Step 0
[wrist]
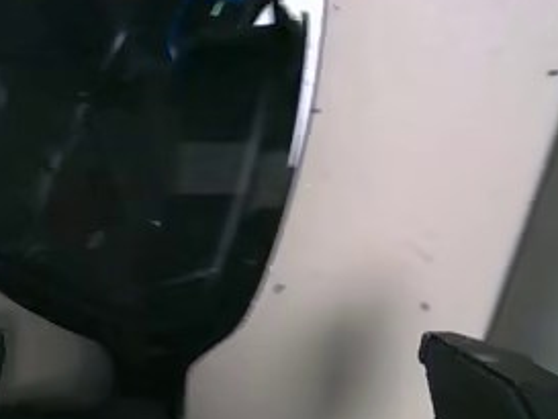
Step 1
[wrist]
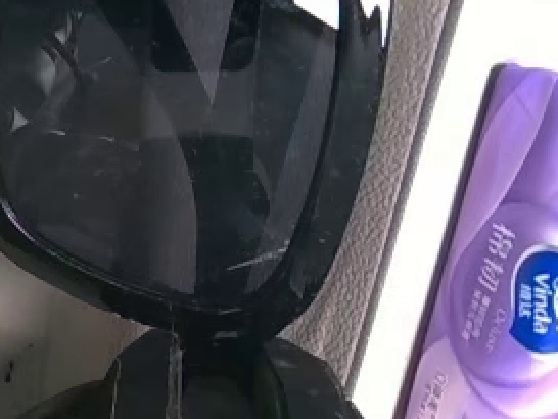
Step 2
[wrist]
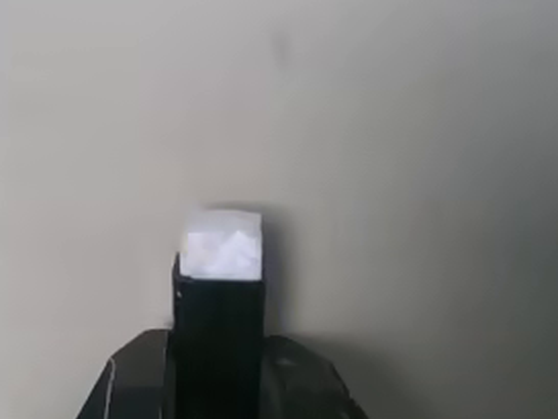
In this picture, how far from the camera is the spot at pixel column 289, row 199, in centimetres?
~12.4 cm.

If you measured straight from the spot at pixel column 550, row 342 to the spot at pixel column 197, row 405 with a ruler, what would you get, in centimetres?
~5.5 cm.

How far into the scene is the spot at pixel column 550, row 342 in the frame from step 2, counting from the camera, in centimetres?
~13.1 cm.

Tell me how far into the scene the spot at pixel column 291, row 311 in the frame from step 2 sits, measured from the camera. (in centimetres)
~12.7 cm.

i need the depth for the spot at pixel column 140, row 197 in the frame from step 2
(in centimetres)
~12.3 cm.

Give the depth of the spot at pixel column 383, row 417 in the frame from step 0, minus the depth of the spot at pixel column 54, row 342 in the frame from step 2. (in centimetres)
3.6 cm.

